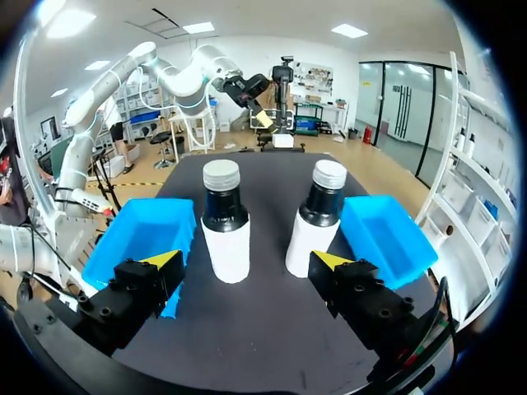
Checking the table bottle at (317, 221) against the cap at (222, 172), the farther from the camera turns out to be the table bottle.
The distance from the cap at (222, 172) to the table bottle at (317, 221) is 0.129 m.
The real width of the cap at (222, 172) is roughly 0.039 m.
